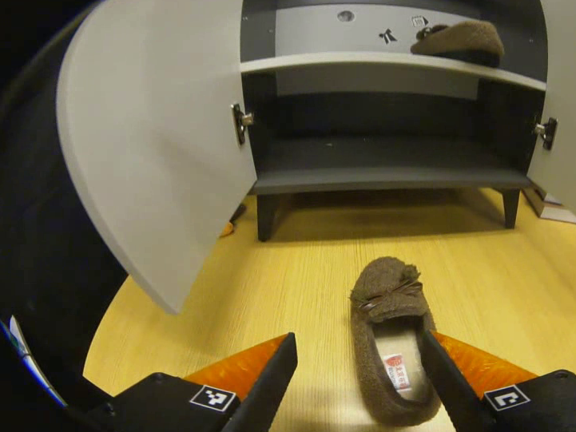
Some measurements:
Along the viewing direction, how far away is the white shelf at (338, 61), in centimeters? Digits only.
24.8
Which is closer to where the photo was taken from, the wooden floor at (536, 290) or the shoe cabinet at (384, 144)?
wooden floor
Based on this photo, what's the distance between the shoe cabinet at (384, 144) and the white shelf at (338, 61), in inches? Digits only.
8.5
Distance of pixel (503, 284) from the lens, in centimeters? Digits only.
23.1
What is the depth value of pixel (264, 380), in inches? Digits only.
3.6
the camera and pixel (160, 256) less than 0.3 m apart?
Yep.
